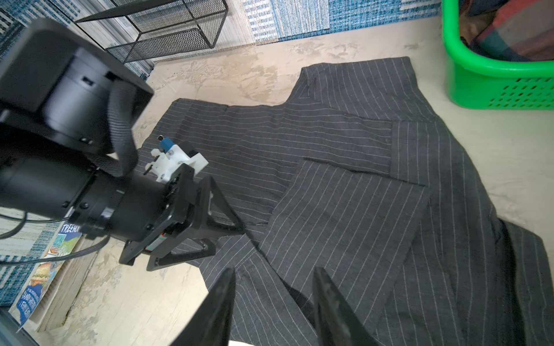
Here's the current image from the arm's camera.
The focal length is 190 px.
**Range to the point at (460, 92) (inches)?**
The depth is 10.2in.

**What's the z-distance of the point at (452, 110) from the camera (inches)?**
Looks like 11.2in.

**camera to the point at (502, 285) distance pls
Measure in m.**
It's about 0.196m away.

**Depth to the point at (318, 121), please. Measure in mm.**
354mm or so.

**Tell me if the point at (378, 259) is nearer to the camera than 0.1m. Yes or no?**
no

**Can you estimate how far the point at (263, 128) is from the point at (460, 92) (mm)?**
Looks like 299mm.

